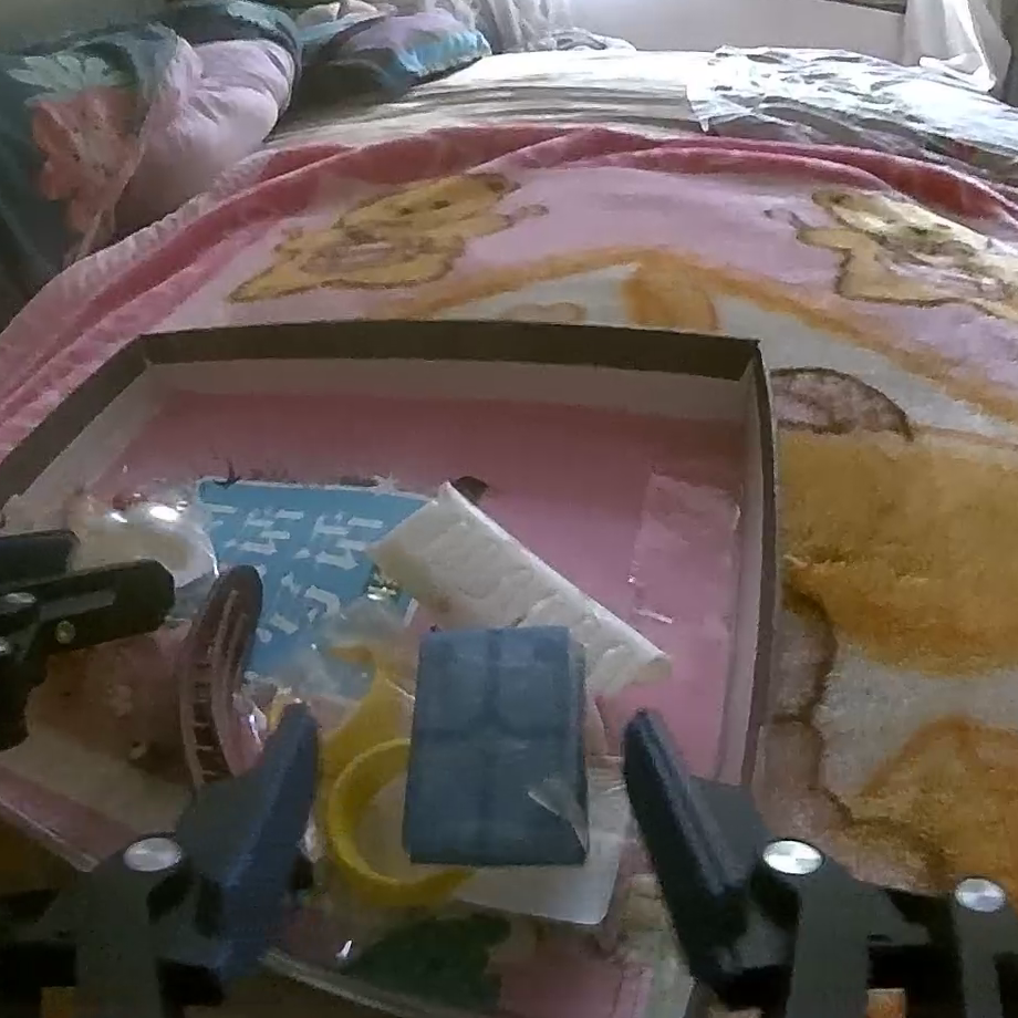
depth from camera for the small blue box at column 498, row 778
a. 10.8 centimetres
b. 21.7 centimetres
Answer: a
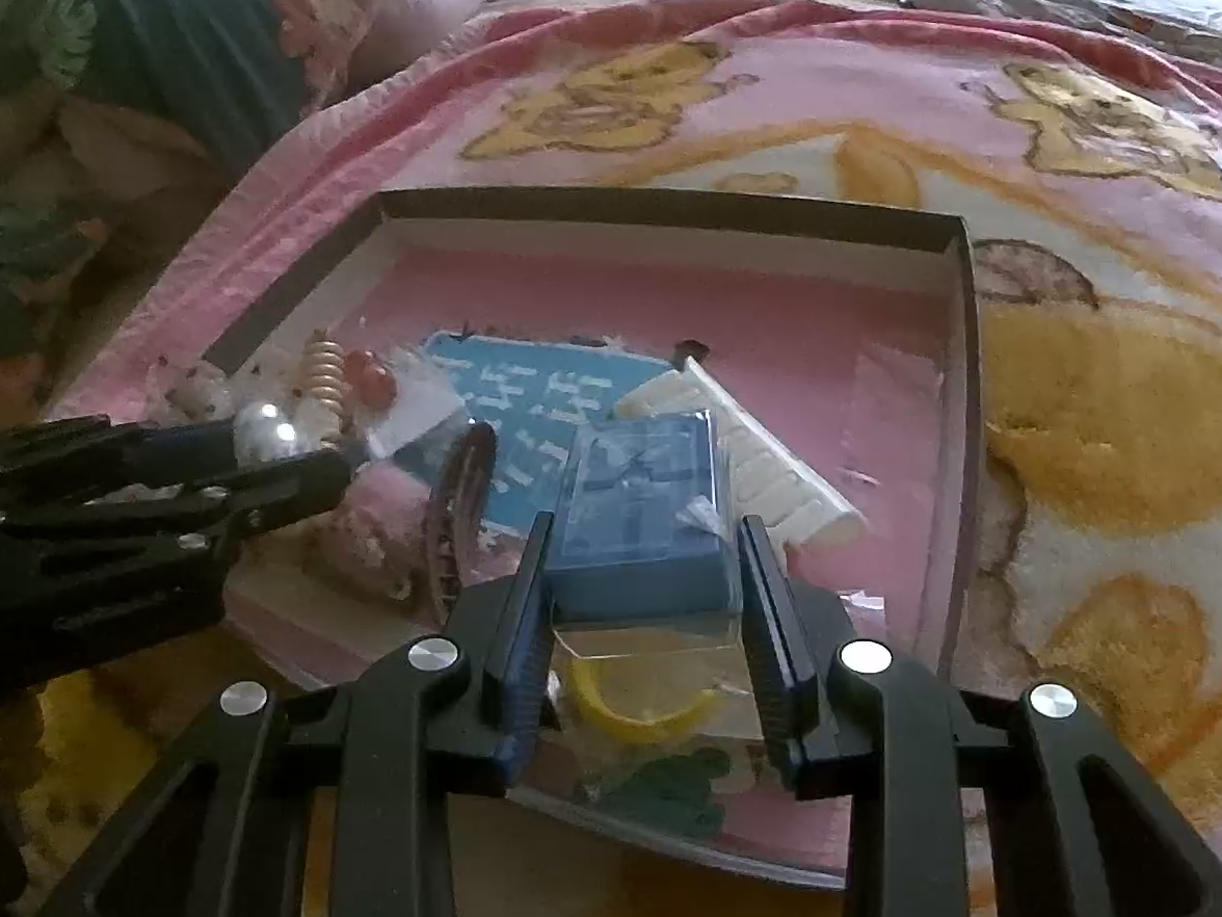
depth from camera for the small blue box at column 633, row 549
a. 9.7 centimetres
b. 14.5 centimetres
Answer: a
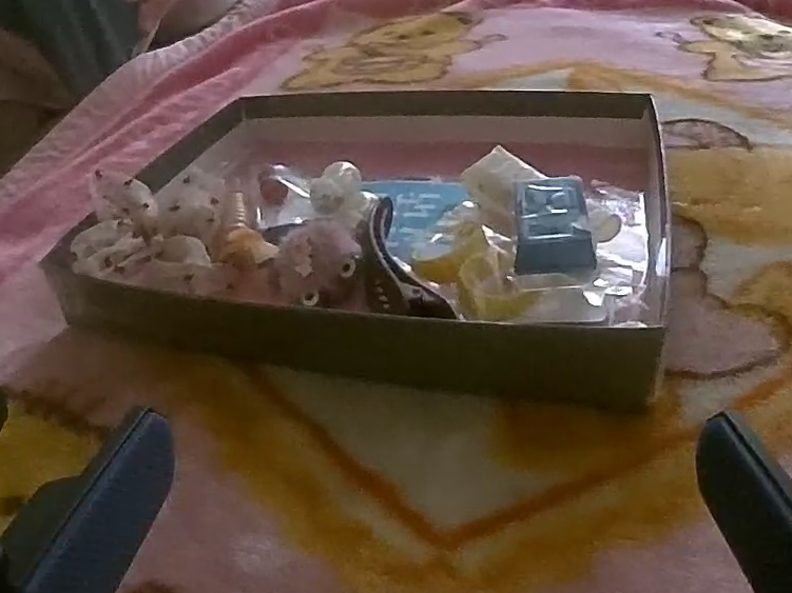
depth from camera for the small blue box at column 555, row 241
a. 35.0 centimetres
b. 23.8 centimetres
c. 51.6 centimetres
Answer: b
